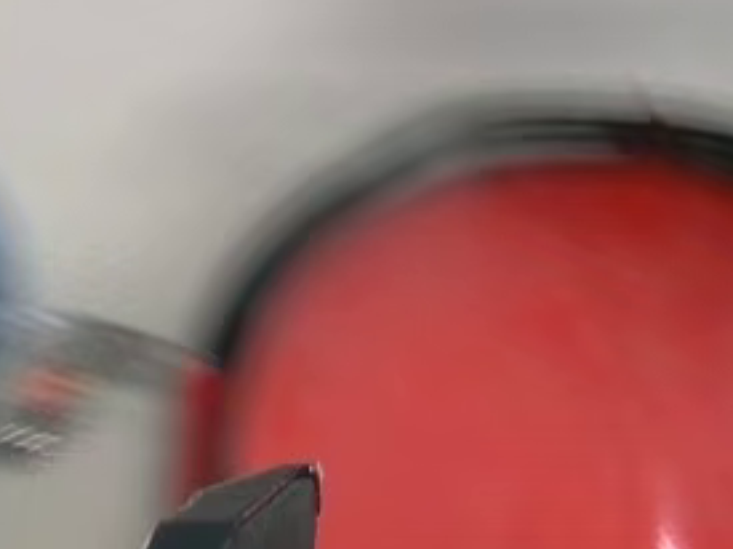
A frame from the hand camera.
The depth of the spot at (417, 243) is 24 centimeters.
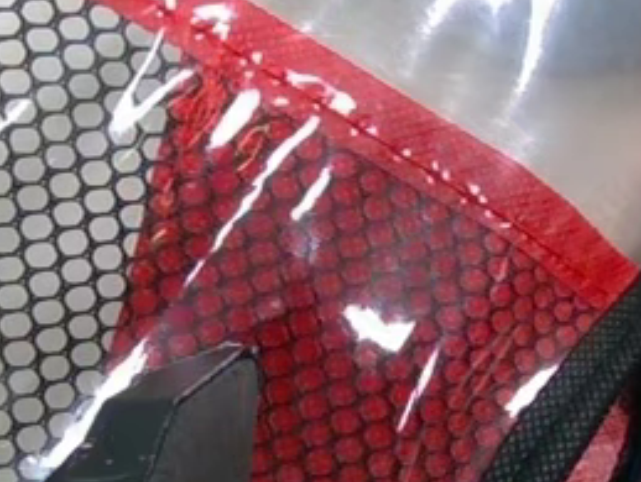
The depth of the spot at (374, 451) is 13 centimeters.
